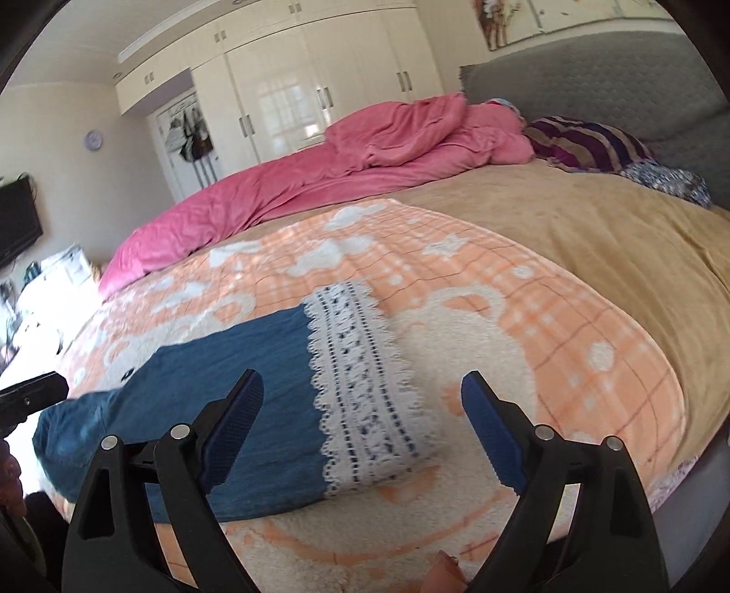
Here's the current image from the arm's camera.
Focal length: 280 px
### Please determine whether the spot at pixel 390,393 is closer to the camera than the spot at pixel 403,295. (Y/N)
Y

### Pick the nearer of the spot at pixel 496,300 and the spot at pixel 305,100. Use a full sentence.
Looking at the spot at pixel 496,300 and the spot at pixel 305,100, the camera sits closer to the spot at pixel 496,300.

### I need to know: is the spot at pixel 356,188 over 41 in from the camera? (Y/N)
N

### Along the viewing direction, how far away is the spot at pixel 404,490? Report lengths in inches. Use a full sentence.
The spot at pixel 404,490 lies at roughly 5.0 in from the camera.

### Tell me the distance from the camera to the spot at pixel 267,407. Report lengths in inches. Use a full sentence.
The spot at pixel 267,407 appears at a camera distance of 7.6 in.

